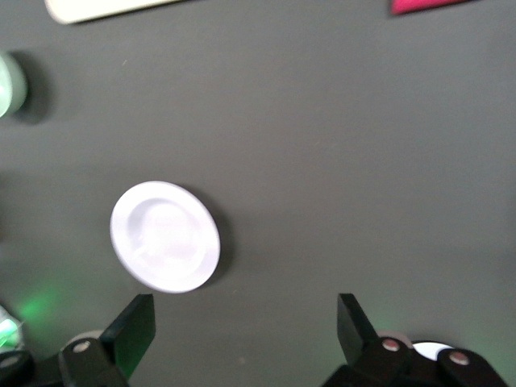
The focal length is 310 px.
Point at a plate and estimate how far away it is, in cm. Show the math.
Position in the image: (164, 235)
Edge pixels: (122, 194), (207, 279)
Size in pixels = sqrt((207 - 122)^2 + (279 - 194)^2) = 120 px
Actual size: about 22.0 cm
Depth = focal length * actual size / size in pixels = 310 * 22.0 / 120 = 56.8 cm
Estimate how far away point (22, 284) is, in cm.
75.1
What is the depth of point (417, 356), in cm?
10.6
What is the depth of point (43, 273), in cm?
72.4
